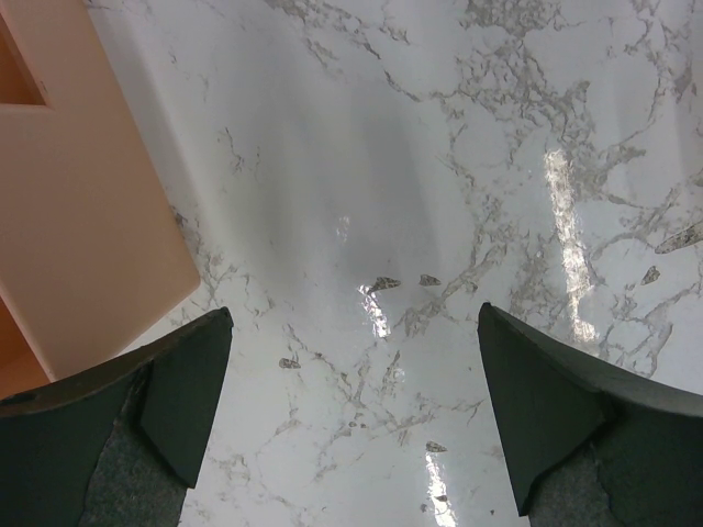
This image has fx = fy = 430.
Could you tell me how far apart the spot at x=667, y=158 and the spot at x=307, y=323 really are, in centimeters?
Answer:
16.4cm.
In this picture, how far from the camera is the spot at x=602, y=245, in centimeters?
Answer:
17.8cm.
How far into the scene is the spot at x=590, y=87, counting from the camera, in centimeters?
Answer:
16.0cm.
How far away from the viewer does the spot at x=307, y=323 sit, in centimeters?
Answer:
20.4cm.
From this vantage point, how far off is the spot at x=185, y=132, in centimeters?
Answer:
18.2cm.
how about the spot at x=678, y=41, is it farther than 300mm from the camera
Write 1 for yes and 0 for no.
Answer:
0
